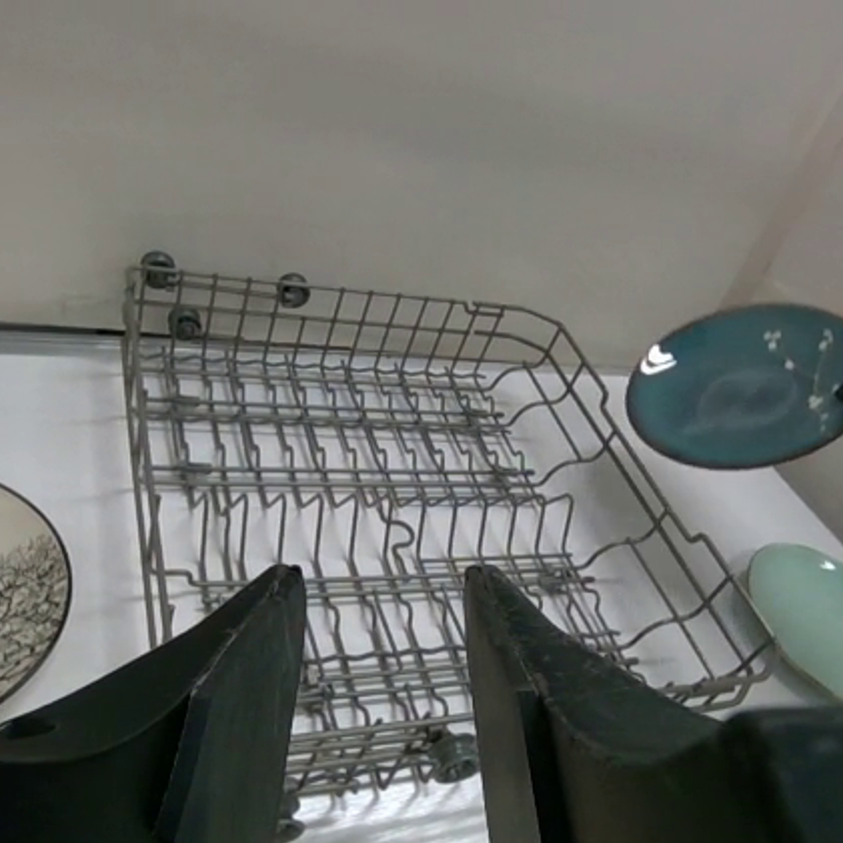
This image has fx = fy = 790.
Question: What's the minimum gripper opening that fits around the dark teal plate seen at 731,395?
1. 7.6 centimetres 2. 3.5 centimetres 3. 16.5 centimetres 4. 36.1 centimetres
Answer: 3

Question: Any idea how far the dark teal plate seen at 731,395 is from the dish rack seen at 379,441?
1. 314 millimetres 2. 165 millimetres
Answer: 1

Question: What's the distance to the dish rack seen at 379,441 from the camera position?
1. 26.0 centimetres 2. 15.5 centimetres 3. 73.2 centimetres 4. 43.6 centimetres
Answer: 3

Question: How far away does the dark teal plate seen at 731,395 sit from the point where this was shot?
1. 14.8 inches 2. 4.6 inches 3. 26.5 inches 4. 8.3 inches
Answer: 3

